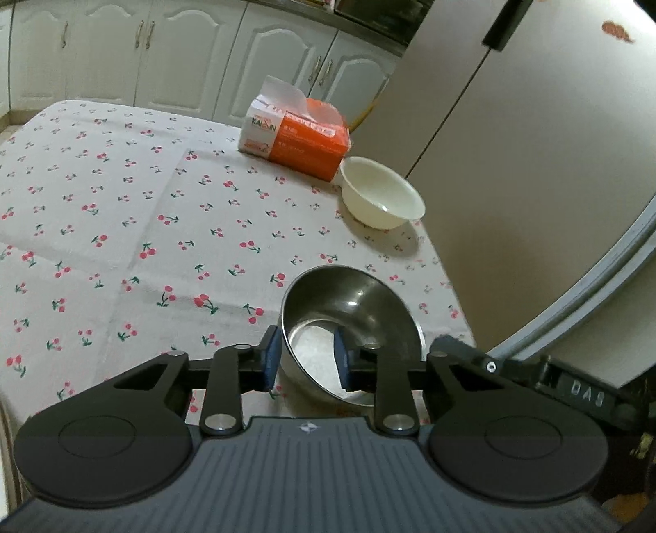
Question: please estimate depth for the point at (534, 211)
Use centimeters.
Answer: About 37.1 centimeters

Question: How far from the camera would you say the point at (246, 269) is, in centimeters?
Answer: About 20.5 centimeters

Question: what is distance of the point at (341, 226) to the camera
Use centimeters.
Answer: About 28.3 centimeters

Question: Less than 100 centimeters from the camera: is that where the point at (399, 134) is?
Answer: Yes

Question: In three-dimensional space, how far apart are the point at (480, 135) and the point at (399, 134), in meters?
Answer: About 0.286 meters

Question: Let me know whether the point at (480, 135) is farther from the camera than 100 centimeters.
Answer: No

